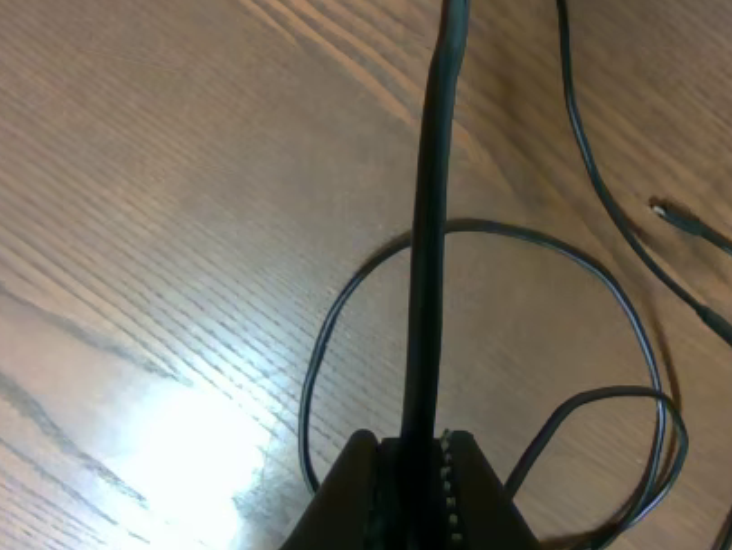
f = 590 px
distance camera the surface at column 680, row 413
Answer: 12.7 inches
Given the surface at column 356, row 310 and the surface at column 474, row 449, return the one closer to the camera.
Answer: The surface at column 474, row 449
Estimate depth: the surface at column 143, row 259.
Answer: 12.6 inches
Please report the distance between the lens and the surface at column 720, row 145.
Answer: 12.2 inches
